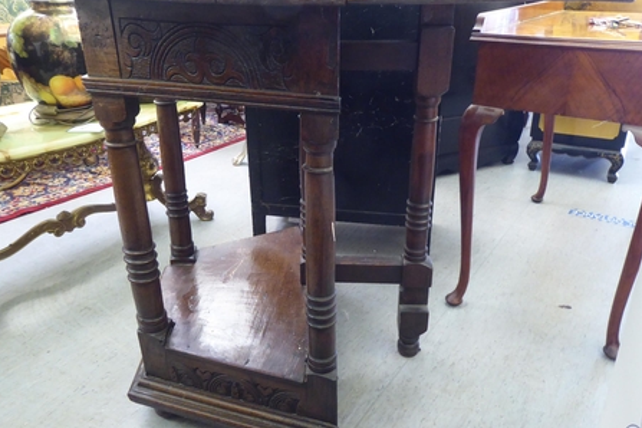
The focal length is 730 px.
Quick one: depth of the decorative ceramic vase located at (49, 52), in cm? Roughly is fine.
183
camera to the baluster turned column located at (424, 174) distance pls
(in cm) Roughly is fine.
159
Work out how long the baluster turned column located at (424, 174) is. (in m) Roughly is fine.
0.75
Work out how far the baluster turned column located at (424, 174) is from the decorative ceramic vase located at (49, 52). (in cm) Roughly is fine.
99
